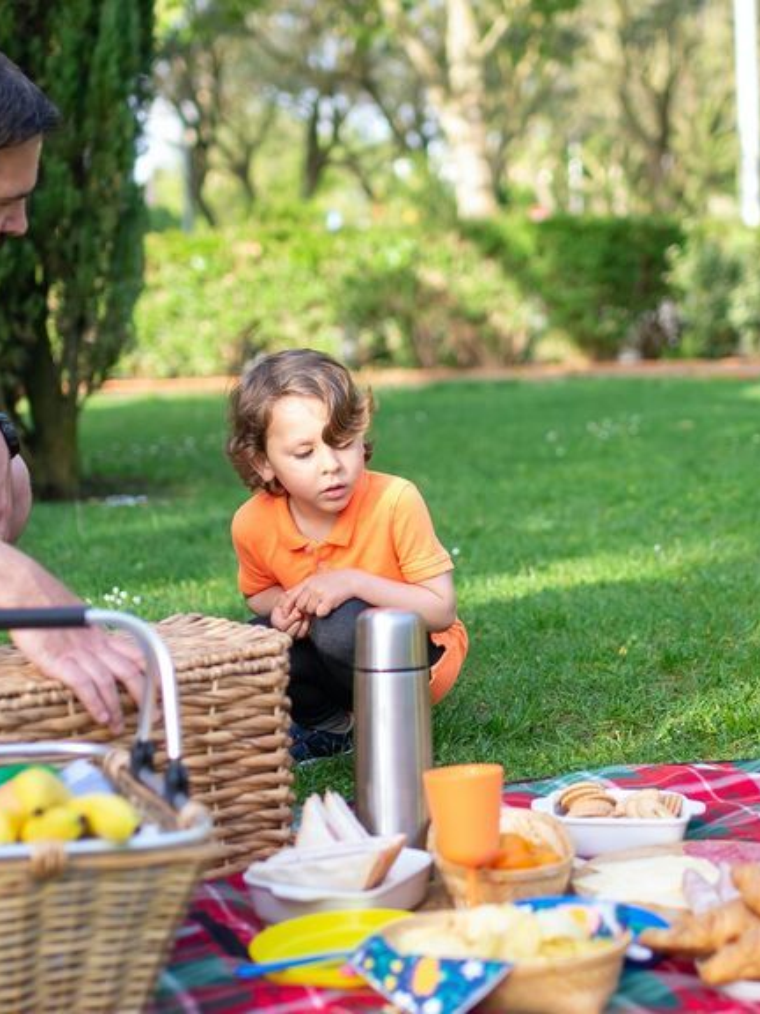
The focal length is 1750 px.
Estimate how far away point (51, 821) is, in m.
2.10
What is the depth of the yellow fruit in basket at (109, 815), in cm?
210.5
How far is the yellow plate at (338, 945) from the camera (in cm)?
251.8
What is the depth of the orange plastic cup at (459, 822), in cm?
262.1
